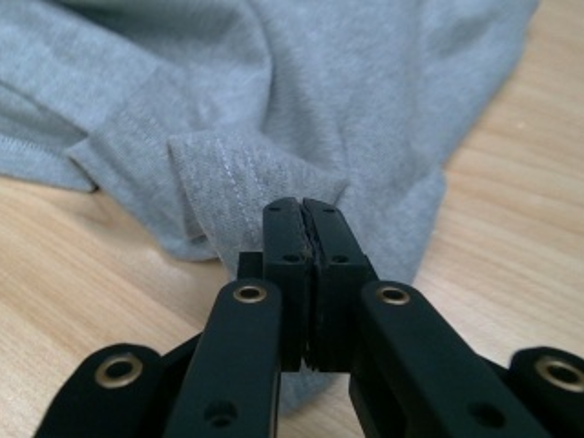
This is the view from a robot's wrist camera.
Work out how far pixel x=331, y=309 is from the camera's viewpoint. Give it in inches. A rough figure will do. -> It's 3 inches away.
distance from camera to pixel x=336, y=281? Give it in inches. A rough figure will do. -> About 3 inches.
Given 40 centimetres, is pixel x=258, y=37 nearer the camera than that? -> yes
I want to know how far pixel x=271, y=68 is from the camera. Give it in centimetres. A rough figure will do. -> 18 centimetres.
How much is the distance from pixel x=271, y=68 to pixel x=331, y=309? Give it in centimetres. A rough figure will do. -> 13 centimetres
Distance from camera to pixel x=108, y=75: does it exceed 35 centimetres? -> no
